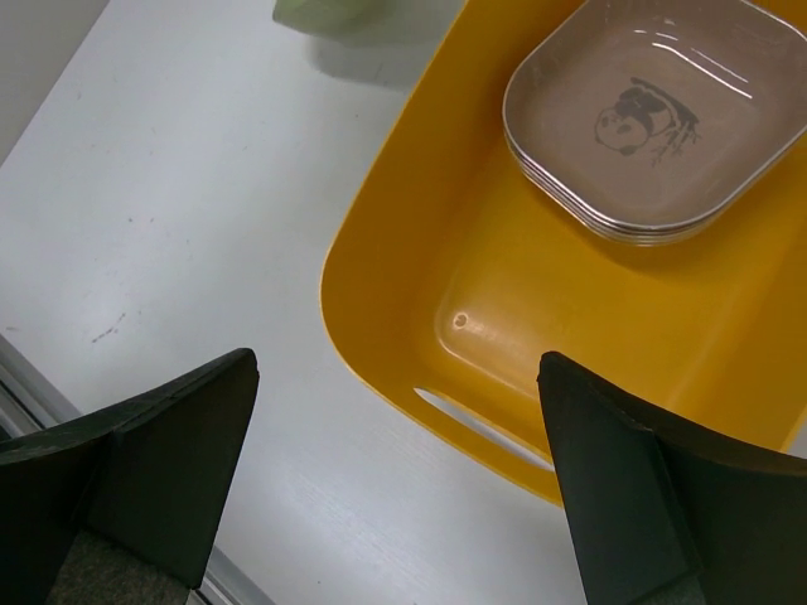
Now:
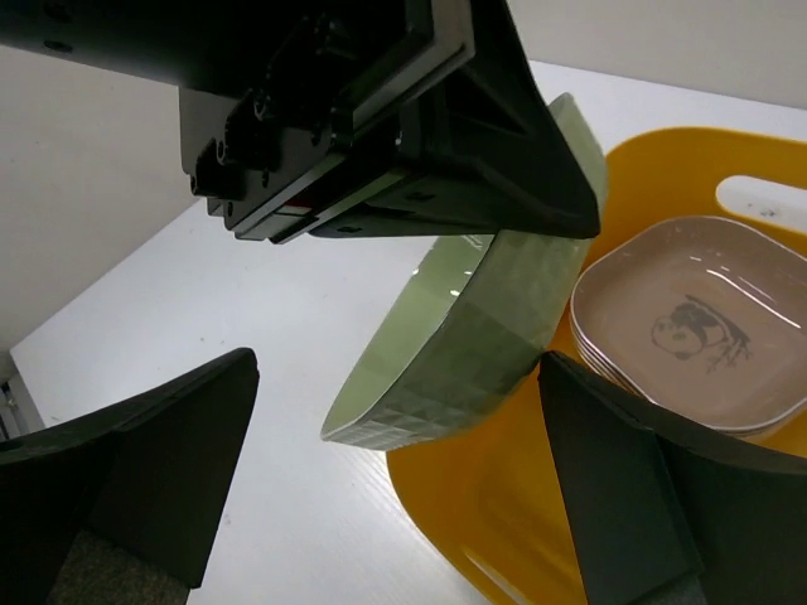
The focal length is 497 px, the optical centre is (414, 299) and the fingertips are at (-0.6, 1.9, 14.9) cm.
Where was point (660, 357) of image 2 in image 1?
[603, 157]
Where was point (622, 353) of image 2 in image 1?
[563, 160]
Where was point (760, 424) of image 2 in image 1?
[702, 214]
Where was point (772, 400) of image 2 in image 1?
[715, 186]
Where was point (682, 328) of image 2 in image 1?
[627, 118]
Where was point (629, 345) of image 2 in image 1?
[571, 150]
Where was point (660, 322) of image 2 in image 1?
[603, 115]
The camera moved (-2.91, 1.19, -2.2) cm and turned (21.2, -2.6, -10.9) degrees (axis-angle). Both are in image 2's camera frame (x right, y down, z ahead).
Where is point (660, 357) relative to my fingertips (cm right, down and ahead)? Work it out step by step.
Same point in image 1: (603, 157)
Lens distortion: small
With the camera's turn undone = (603, 157) rotated by (-21.2, 2.6, 10.9) degrees = (631, 383)
Disparity in x = 631 − 660 = -29 px
Pixels from centre = 631 − 414 = 217 px
Depth = (focal length × move right − pixels from centre × move ahead) / disparity = (497 × (-2.91) − 217 × (-2.2)) / (-29) = (-1446.27 − (-477.4)) / (-29) = -968.87 / (-29) = 33.4 cm
Right of the camera ≈ 16.7 cm
Down from the camera ≈ 4.0 cm
From the fingertips = (right, down, depth) − fingertips = (16.7, 4.0, 33.4) − (-0.6, 1.9, 14.9) = (17.3, 2.1, 18.5) cm
Is that point where the fingertips would close? no
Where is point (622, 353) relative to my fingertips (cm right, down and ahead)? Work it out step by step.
Same point in image 1: (563, 160)
Lens distortion: small
With the camera's turn undone = (563, 160) rotated by (-21.2, 2.6, 10.9) degrees = (590, 378)
Disparity in x = 590 − 622 = -32 px
Pixels from centre = 590 − 414 = 176 px
Depth = (focal length × move right − pixels from centre × move ahead) / disparity = (497 × (-2.91) − 176 × (-2.2)) / (-32) = (-1446.27 − (-387.2)) / (-32) = -1059.07 / (-32) = 33.1 cm
Right of the camera = (x − centre x) × depth / focal length = (622 − 414) × 33.1 / 497 = 13.9 cm
Down from the camera = (y − centre y) × depth / focal length = (353 − 299) × 33.1 / 497 = 3.6 cm
From the fingertips = (right, down, depth) − fingertips = (13.9, 3.6, 33.1) − (-0.6, 1.9, 14.9) = (14.5, 1.7, 18.2) cm
Is that point where the fingertips would close? no
